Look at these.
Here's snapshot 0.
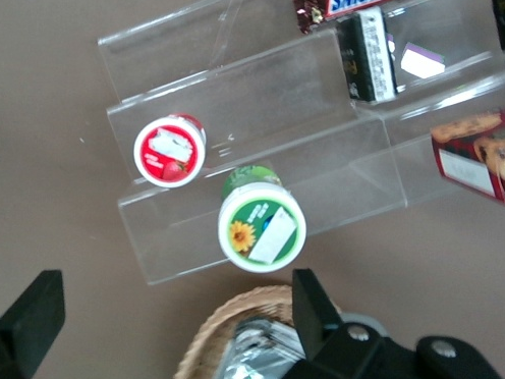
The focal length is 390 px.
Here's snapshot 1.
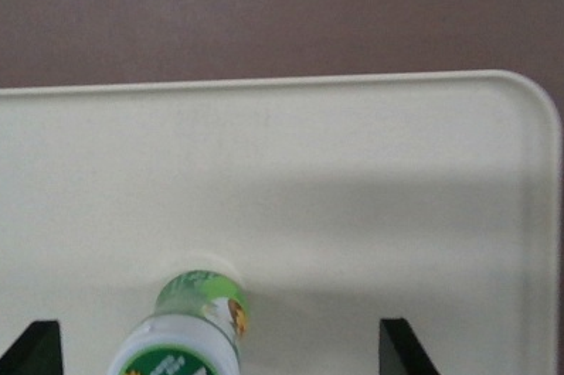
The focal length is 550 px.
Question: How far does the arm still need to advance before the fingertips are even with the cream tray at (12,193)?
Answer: roughly 15.1 cm

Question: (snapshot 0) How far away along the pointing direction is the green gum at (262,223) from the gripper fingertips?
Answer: roughly 8.8 cm

